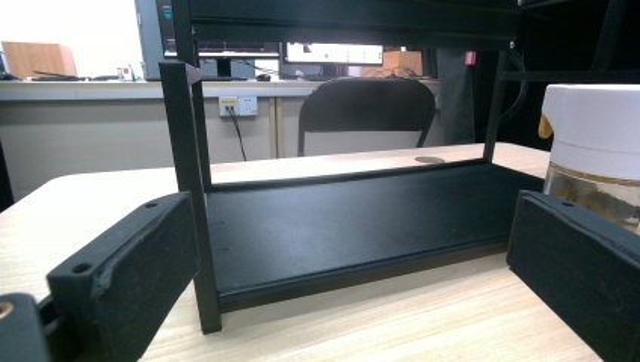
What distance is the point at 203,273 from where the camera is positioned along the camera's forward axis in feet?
0.60

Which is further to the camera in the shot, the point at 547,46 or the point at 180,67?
the point at 547,46

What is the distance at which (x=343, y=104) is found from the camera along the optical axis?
3.473 ft

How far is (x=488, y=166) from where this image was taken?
21.30 inches

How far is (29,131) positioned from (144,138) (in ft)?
1.32

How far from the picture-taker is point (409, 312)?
219mm

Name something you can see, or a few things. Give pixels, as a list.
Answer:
- black two-tier shelf rack (187,187)

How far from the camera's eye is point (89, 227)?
1.106ft

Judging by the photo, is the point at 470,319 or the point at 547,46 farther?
the point at 547,46

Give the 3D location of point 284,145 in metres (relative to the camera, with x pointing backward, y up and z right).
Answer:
(-1.658, 0.179, -0.172)

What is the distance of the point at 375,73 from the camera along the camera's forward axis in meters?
2.11

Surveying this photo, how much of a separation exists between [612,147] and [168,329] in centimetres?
30.0

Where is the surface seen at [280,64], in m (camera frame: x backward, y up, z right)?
(-1.849, 0.661, -0.218)

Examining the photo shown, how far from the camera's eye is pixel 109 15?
307.1cm

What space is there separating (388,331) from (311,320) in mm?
49

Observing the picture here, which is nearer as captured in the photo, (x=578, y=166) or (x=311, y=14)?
(x=578, y=166)

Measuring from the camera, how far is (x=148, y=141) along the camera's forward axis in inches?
56.74

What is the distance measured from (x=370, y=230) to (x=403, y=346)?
0.12 m
